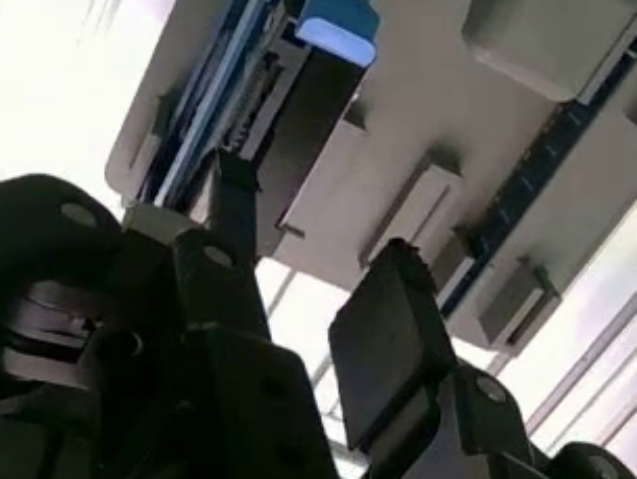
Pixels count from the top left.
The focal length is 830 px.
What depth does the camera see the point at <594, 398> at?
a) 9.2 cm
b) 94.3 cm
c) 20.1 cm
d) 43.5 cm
d
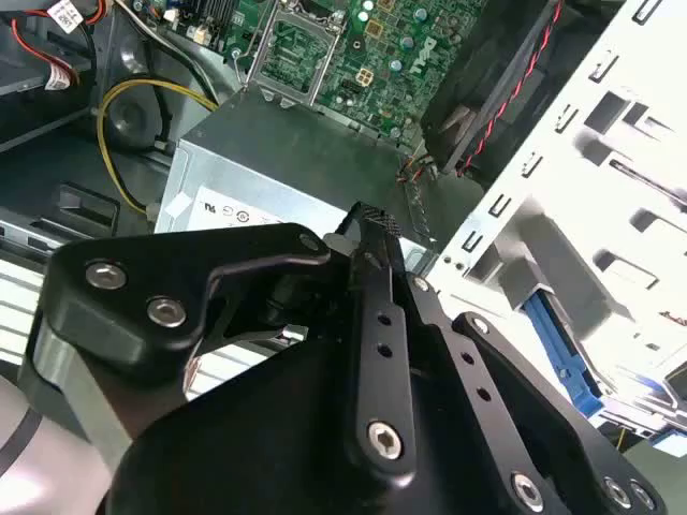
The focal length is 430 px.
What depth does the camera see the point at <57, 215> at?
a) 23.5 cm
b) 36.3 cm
a
